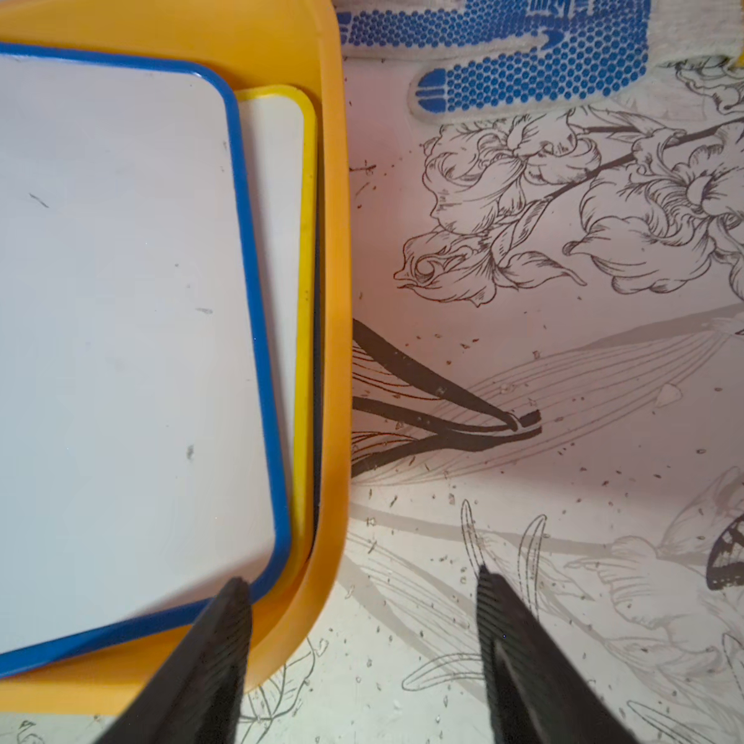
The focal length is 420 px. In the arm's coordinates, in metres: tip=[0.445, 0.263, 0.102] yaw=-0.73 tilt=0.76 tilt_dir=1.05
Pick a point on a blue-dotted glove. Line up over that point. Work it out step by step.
Blue-dotted glove: pixel (524, 53)
Where the gripper would land: (405, 552)
Offset right in the picture ~ 0.066 m
Offset up in the picture ~ 0.216 m
Picture right, in the arm's axes = (cos(yaw), sin(yaw)) = (cos(-0.73), sin(-0.73)) = (0.745, -0.667)
Picture up, in the arm's axes = (-sin(yaw), cos(yaw)) = (0.667, 0.745)
Move = offset right * picture right + offset up * picture up = 0.066 * (0.745, -0.667) + 0.216 * (0.667, 0.745) = (0.193, 0.117) m
Target = tip + move = (0.445, 0.263) + (0.193, 0.117) = (0.638, 0.380) m
Distance to move = sqrt(0.193**2 + 0.117**2) = 0.226 m
Lined up already (within 0.02 m)? 0.226 >= 0.02, so no
